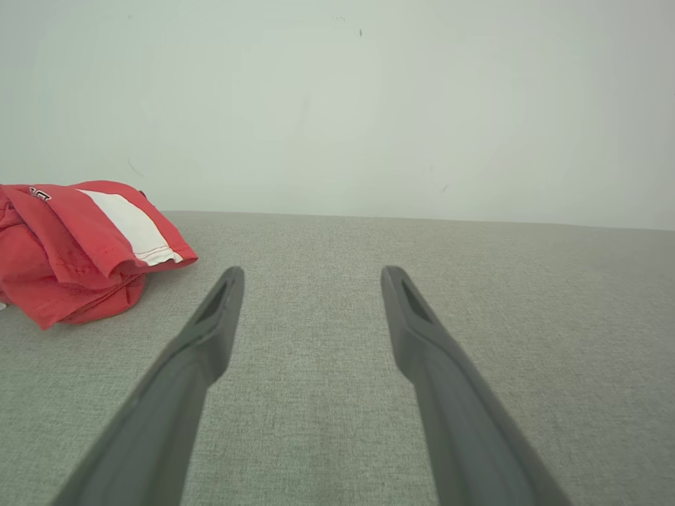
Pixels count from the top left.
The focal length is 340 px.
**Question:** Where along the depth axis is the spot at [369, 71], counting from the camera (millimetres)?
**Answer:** roughly 578 millimetres

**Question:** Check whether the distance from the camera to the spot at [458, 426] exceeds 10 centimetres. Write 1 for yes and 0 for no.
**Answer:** 0

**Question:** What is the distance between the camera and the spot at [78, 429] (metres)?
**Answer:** roughly 0.190 metres

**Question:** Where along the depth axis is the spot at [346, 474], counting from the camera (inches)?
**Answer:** roughly 7.3 inches

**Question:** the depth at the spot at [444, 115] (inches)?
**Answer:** roughly 24.2 inches

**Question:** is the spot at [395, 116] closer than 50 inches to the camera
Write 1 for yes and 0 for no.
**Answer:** 1

